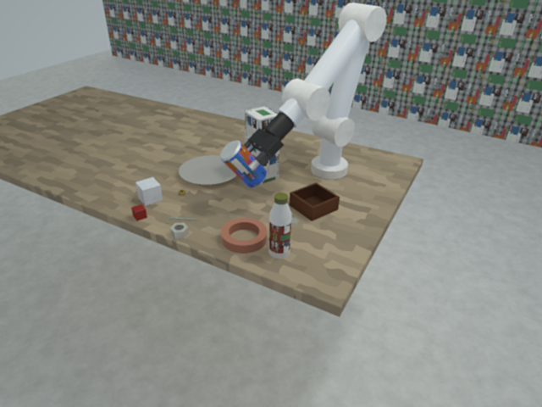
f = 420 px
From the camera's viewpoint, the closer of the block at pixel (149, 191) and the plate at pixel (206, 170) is the block.
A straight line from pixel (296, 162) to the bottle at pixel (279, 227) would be 50 cm long.
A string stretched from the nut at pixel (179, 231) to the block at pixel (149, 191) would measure 19 cm.
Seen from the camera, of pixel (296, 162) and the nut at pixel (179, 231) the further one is pixel (296, 162).
